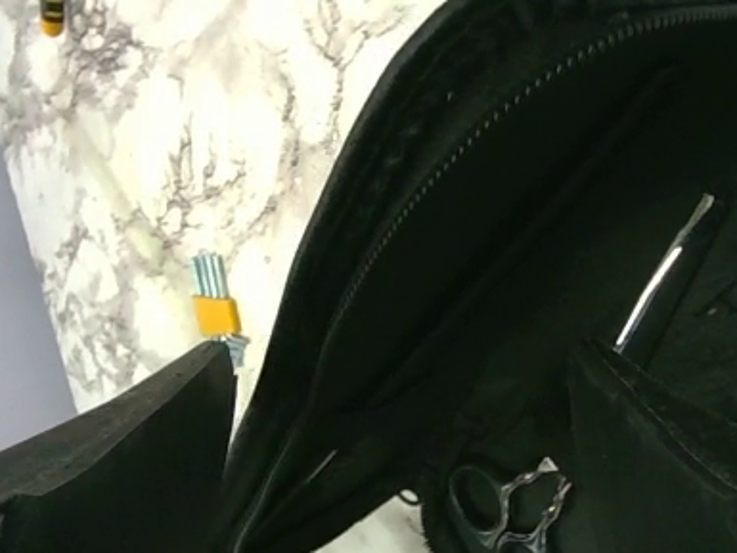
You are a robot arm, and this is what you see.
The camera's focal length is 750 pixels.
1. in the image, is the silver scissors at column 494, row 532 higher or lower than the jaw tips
lower
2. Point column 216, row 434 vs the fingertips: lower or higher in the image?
lower
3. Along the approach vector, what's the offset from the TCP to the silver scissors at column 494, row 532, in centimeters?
~0.9 cm
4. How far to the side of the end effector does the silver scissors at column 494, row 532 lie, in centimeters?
right by 2.7 cm
